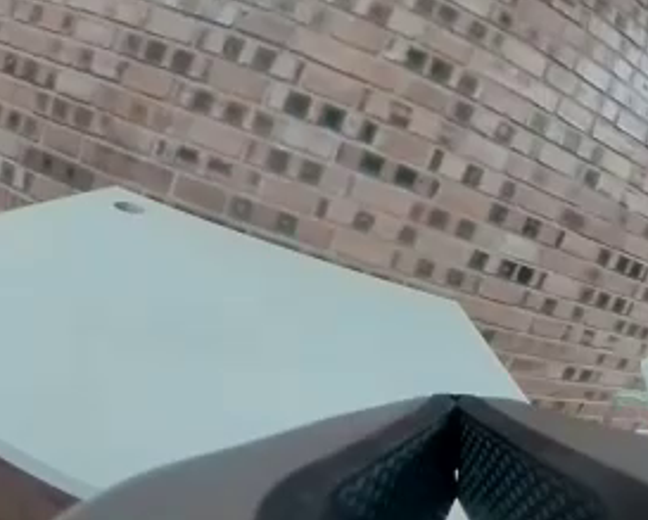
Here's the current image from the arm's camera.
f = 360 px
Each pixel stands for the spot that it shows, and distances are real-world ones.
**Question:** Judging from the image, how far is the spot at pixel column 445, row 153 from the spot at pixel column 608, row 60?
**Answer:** 20.0 inches

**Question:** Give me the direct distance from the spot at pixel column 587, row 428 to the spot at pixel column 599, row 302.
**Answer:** 39.0 inches

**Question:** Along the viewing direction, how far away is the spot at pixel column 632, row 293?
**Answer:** 30.6 inches

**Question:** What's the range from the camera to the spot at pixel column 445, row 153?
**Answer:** 27.8 inches

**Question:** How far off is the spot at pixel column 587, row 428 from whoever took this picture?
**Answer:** 2.9 inches

